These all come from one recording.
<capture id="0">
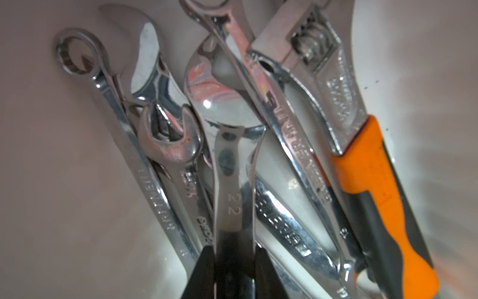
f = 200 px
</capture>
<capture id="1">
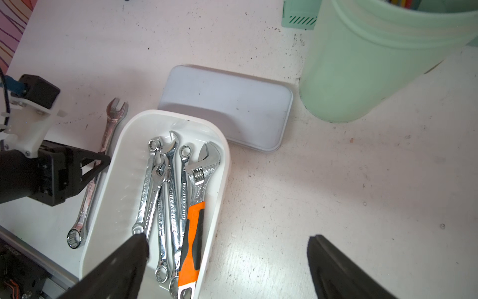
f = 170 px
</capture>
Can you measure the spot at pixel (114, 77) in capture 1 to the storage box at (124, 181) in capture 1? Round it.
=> roughly 9 inches
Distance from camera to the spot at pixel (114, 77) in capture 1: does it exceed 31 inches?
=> nope
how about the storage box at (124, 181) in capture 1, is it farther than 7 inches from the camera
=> yep
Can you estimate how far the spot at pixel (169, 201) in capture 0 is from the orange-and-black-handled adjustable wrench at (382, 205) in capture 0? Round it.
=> roughly 4 inches
